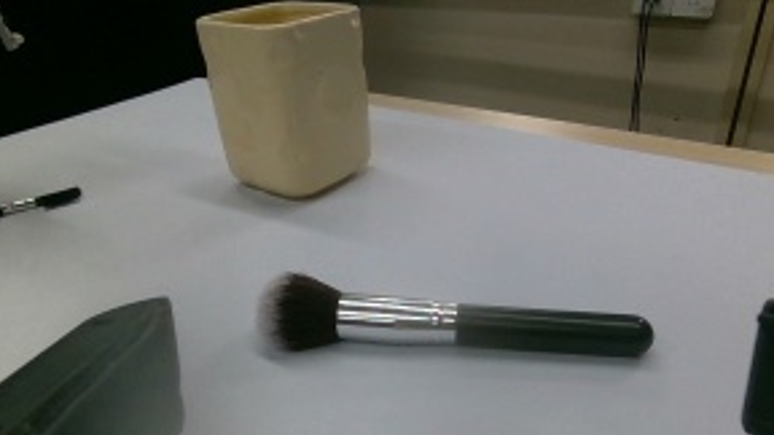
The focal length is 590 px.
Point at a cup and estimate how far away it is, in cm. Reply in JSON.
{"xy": [280, 46], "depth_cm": 32.6}
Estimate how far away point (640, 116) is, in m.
1.44
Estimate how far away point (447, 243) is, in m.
0.33
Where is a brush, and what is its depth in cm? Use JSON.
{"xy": [315, 315], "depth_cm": 24.7}
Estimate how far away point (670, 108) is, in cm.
139.8
